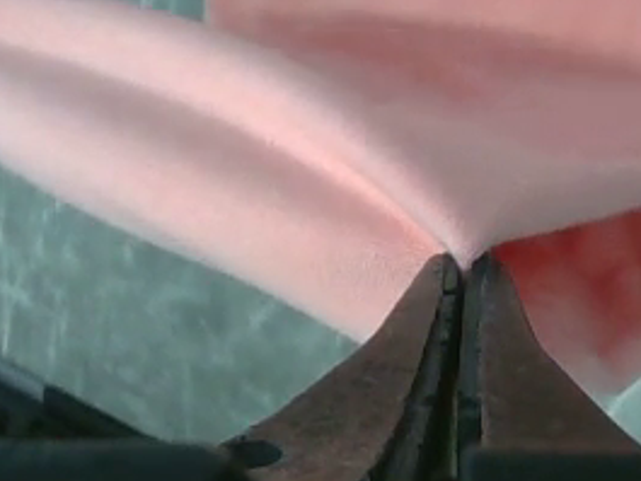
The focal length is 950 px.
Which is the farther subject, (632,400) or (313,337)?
(313,337)

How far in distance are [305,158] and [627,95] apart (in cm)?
11.2

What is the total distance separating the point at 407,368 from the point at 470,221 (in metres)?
0.056

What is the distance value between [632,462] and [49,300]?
1.892 feet

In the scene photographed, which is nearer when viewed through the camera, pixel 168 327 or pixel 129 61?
pixel 129 61

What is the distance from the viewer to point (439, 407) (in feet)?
0.305

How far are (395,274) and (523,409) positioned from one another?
3.36 inches

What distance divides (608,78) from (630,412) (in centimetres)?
11.7

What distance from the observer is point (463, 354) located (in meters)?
0.105

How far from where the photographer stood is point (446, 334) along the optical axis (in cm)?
11.0

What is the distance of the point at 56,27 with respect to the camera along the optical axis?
9.80 inches

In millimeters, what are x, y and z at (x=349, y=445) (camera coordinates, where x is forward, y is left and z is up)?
(79, -3, -17)

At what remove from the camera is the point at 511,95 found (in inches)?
10.93

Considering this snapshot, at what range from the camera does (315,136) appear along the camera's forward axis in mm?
186

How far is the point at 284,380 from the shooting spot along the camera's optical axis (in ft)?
1.459

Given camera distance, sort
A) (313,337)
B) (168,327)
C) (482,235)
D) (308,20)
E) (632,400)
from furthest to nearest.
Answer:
1. (168,327)
2. (313,337)
3. (308,20)
4. (632,400)
5. (482,235)

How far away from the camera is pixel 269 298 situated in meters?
0.437

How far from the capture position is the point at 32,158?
0.818ft

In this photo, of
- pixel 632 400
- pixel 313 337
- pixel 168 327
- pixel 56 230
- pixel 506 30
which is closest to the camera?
pixel 506 30

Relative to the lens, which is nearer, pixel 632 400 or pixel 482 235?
pixel 482 235

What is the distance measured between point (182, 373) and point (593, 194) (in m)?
0.361

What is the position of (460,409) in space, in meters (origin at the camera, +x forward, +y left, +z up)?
(0.089, -0.013, -0.016)

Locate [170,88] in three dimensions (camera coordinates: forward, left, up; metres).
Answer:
(0.219, 0.033, 0.034)
